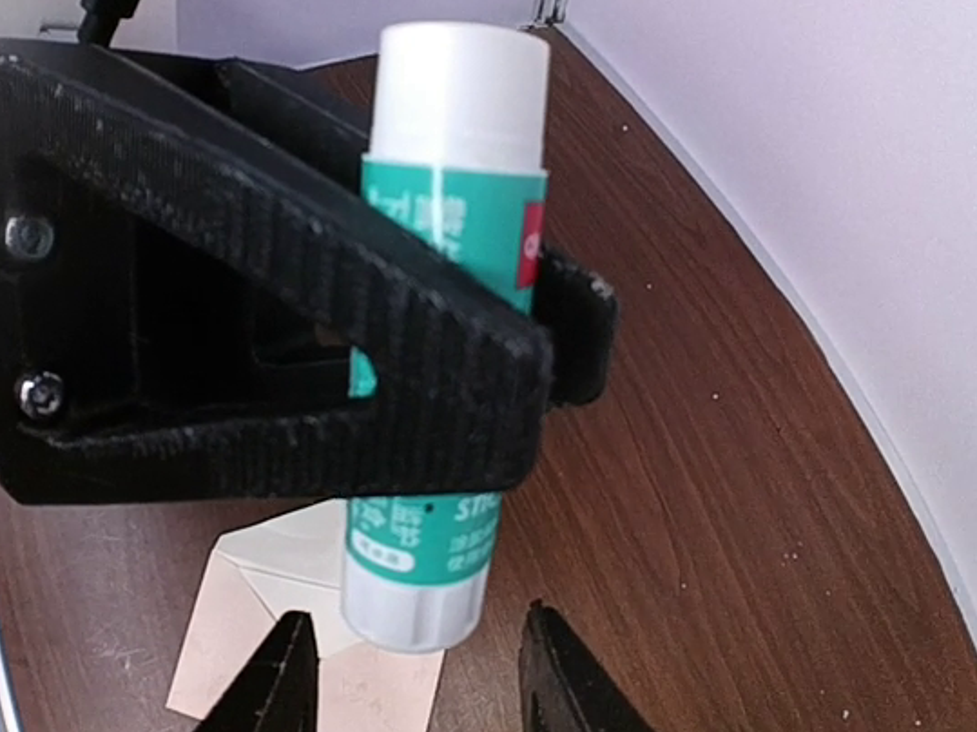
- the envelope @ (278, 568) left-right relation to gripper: left
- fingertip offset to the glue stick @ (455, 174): 0.3 cm to the right, 7.6 cm up, 0.7 cm back
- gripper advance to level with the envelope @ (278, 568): 20.6 cm
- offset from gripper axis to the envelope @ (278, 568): 8.7 cm to the left, 21.0 cm down
